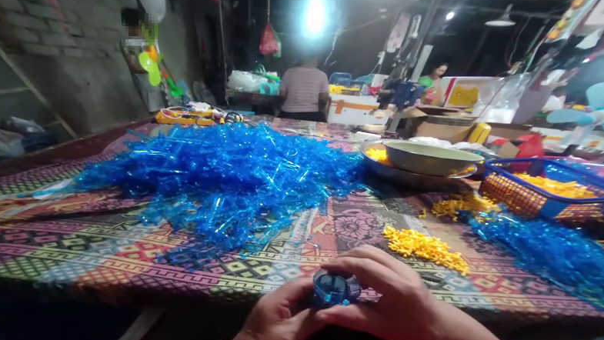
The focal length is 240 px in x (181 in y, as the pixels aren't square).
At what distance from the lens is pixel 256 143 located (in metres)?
0.667

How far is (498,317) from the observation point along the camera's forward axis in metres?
0.315

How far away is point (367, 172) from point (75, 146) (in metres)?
0.956

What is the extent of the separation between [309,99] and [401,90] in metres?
1.341

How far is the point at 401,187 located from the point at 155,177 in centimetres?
66.3

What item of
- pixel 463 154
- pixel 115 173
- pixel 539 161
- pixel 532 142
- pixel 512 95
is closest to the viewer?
pixel 115 173

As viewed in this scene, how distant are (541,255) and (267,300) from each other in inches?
21.58

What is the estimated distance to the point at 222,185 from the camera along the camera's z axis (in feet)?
1.922

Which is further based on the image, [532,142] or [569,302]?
[532,142]

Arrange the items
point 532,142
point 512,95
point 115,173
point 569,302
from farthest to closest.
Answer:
point 512,95, point 532,142, point 115,173, point 569,302

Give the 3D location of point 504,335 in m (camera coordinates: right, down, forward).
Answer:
(0.313, 0.335, 0.322)

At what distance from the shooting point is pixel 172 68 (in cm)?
452.2

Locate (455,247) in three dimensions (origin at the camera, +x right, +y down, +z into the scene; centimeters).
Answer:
(31.6, 21.2, 47.1)

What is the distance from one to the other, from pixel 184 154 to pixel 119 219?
0.777 feet

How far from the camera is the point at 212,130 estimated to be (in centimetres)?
65.8

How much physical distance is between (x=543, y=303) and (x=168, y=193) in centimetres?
75.0

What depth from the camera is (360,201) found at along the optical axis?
0.627 metres

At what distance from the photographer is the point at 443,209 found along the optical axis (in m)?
0.616

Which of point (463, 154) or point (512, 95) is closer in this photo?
point (463, 154)

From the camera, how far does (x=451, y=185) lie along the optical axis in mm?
805

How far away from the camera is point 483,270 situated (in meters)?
0.408

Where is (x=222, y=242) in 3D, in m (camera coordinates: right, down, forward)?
(-0.143, 0.172, 0.410)
